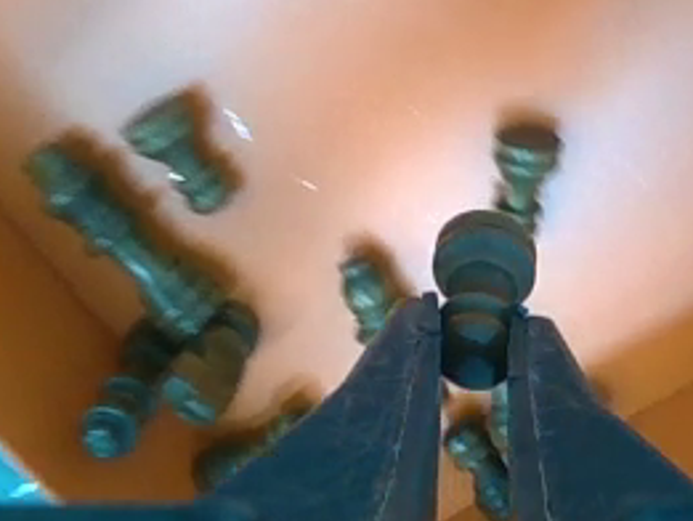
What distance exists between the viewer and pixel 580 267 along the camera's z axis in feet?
0.822

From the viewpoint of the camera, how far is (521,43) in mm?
231

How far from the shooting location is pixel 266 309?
0.267m

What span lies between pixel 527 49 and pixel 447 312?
0.347 ft

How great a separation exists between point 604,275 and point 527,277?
3.96 inches

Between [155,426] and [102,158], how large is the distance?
0.214 ft

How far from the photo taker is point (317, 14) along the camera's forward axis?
0.235m

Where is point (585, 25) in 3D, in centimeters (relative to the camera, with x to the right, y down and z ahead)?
(5.4, -5.3, 22.8)

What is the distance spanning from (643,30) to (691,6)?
0.47 inches

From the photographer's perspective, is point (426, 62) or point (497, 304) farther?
point (426, 62)

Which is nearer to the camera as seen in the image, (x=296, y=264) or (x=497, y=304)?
(x=497, y=304)

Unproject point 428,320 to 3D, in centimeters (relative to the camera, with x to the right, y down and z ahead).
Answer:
(1.1, 0.8, 13.6)

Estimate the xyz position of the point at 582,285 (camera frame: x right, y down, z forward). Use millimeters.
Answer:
(58, 6, 252)

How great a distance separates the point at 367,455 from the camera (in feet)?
0.300

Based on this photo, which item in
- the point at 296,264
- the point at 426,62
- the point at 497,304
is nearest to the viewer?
the point at 497,304

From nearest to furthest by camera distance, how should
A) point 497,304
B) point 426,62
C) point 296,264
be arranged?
point 497,304 < point 426,62 < point 296,264

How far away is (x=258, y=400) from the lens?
277 mm

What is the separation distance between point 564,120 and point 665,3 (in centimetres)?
3.5

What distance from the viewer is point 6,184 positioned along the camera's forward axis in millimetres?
262

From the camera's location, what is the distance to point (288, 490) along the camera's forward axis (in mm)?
84

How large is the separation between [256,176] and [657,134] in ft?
0.313

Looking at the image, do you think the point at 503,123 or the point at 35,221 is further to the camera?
the point at 35,221

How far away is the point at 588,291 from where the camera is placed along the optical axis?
0.253 metres
